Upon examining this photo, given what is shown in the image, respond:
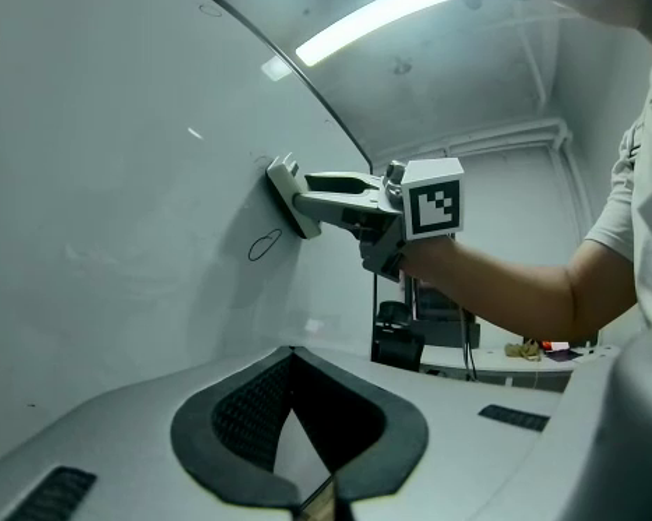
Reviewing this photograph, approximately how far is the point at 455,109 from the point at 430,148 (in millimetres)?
535

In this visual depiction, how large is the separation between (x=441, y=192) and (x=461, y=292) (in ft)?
0.468

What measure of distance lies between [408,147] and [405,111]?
0.438 metres

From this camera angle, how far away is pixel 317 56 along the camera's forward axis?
1.160 meters

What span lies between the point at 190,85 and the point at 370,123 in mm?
2588

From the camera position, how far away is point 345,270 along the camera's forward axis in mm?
452

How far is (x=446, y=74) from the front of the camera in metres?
1.551

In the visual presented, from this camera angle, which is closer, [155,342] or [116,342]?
[116,342]

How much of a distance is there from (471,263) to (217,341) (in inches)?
12.11

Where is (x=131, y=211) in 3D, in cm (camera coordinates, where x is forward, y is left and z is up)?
(12.1, 15.1, 3.7)

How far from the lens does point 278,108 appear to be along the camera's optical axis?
283mm

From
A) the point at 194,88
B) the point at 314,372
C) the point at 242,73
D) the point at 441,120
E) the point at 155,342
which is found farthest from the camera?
the point at 441,120

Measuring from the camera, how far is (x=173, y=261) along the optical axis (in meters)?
0.153

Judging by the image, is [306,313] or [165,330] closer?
[165,330]

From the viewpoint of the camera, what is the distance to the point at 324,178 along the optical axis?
28.7 cm

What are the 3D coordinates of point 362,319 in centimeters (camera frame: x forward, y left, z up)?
(53.4, -9.3, -14.9)

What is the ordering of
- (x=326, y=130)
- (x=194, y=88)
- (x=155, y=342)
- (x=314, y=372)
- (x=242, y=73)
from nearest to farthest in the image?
(x=314, y=372), (x=155, y=342), (x=194, y=88), (x=242, y=73), (x=326, y=130)

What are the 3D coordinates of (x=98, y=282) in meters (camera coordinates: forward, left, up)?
(0.099, 0.160, -0.020)

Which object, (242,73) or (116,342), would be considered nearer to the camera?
(116,342)

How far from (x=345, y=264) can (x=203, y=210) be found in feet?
1.061

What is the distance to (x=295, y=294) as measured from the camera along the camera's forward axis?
0.301m

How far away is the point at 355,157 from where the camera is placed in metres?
0.558

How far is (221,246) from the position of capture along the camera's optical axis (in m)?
0.197
